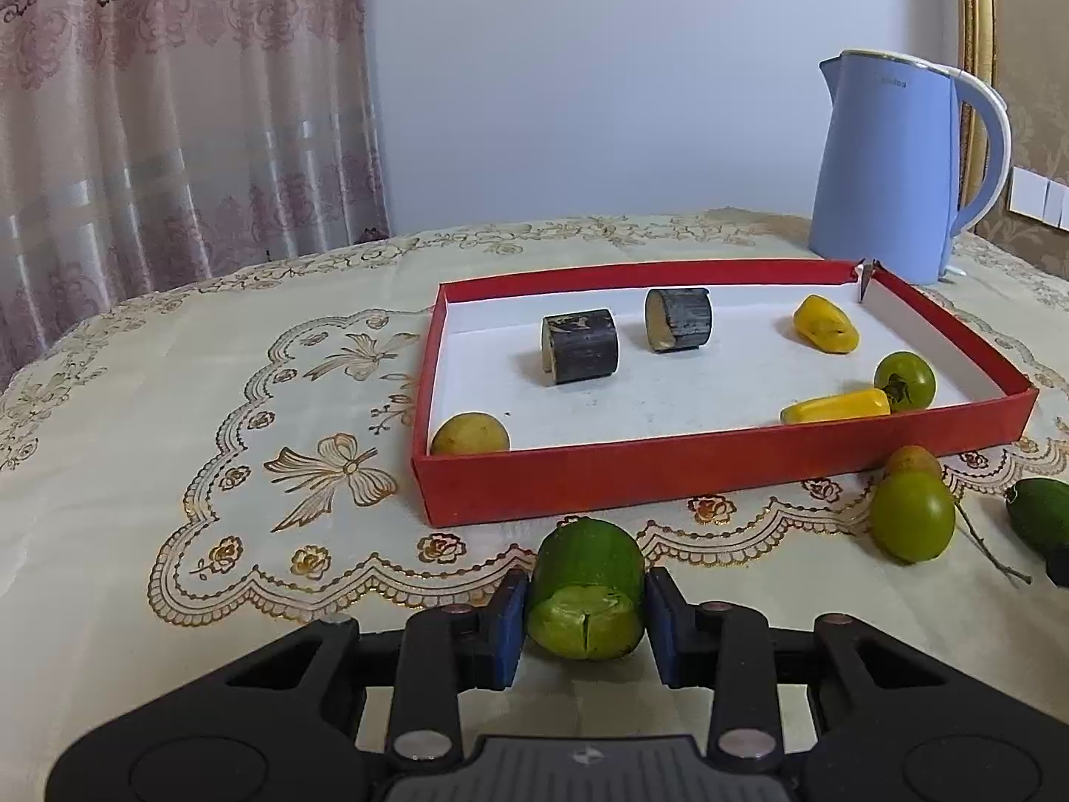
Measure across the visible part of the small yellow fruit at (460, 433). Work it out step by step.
Actual span ≈ 2.9 cm
Edge pixels: (435, 433), (506, 433)
Apparent span = 506 − 435 = 71 px
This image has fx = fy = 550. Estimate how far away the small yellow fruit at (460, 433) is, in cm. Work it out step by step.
Depth = focal length × actual span ÷ apparent span = 550 × 2.9 ÷ 71 = 22.5 cm
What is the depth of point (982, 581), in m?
0.177
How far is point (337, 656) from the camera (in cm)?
8.1
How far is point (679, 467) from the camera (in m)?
0.207
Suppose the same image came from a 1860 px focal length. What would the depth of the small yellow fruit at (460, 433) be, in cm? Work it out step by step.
Depth = focal length × actual span ÷ apparent span = 1860 × 2.9 ÷ 71 = 76.0 cm
